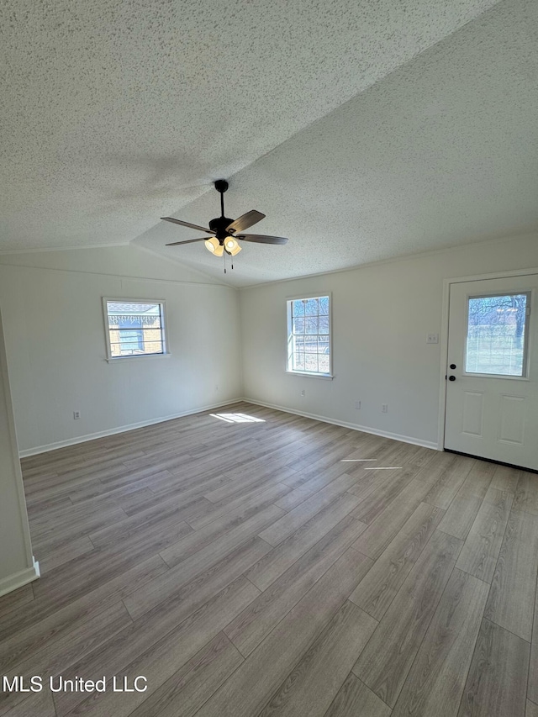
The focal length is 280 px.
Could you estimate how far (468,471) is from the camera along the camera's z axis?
9.75 ft

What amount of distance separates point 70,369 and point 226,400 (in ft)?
9.52

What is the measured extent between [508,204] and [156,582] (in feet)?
12.8

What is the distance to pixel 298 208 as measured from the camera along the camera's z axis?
111 inches

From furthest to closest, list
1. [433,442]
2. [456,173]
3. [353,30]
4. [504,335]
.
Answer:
[433,442], [504,335], [456,173], [353,30]

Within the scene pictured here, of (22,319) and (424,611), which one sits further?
(22,319)

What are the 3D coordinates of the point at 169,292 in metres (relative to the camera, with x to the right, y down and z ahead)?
(-1.77, -1.16, 4.96)

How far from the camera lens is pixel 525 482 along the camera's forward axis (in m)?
2.74

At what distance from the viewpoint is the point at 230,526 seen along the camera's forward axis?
222 centimetres

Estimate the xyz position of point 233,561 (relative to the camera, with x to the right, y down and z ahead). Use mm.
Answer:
(-241, 1370, 1885)

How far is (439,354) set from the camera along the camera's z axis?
11.1ft

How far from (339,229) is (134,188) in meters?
2.05

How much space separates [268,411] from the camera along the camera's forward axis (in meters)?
5.40

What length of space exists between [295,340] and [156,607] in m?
4.17

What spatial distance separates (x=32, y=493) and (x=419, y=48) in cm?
432

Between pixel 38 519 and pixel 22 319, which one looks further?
pixel 22 319

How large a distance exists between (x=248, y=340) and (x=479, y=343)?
401 centimetres

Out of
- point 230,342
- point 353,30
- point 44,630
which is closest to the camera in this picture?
point 353,30

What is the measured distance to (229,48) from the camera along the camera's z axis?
1109 mm

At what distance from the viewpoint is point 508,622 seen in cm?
147

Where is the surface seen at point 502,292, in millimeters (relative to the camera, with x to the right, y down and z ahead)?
(2453, -690, 2943)

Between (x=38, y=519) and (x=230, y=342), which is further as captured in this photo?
(x=230, y=342)

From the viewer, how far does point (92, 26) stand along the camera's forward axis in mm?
933
